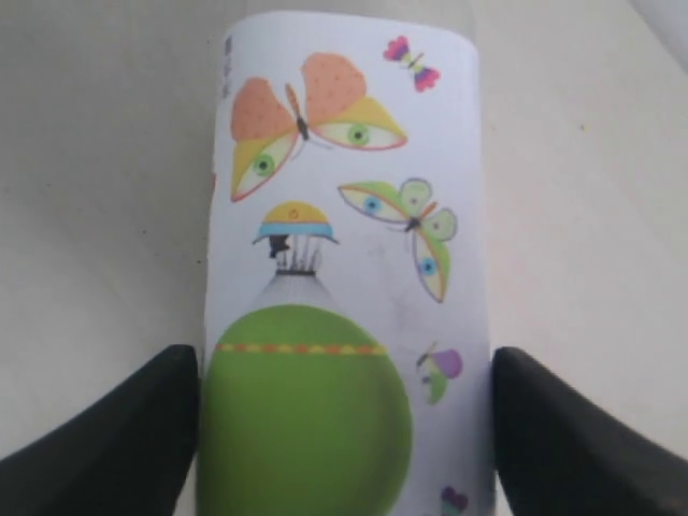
Estimate depth: the bottle located at (344, 215).
about 4.2 inches

Compute the depth difference, the spot at (41, 168) minus the spot at (406, 102).
about 2.0 inches

camera to the spot at (556, 44) distance pls
about 7.8 inches

